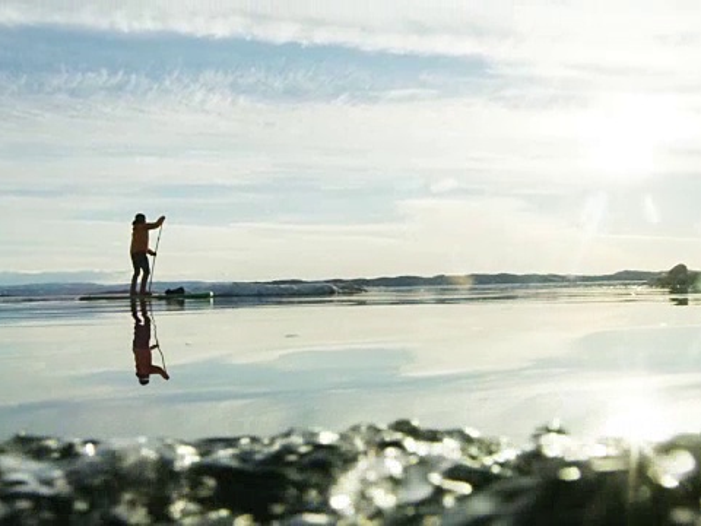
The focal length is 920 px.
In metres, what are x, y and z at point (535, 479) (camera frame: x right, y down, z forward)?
(0.53, 0.62, 2.64)

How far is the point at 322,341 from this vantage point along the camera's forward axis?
9214mm

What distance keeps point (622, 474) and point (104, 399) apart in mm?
3527

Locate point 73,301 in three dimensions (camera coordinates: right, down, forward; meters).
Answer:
(-7.48, 1.05, 24.60)

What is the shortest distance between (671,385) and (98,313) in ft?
38.9

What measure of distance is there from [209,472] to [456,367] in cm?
393

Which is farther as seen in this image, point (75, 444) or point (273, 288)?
point (273, 288)

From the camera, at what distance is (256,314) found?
15.0 metres

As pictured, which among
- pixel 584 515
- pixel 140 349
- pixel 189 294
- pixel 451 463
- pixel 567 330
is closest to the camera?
pixel 584 515

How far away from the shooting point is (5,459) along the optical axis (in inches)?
127

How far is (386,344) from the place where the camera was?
8.82m

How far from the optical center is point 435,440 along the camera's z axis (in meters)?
3.63

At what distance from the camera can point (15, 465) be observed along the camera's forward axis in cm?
314

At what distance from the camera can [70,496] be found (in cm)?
283

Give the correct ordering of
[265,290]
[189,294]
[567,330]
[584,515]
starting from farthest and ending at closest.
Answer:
[265,290]
[189,294]
[567,330]
[584,515]

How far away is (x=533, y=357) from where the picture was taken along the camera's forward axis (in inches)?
299

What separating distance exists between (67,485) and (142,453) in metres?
0.40

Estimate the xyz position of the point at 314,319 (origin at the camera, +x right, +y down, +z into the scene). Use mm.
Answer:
(-522, 819, 13350)

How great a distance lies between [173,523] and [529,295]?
77.0 ft

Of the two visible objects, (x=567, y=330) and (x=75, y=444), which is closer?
(x=75, y=444)

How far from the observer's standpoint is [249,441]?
3633mm

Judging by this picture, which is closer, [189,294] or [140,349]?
[140,349]

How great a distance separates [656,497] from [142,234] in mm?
17170
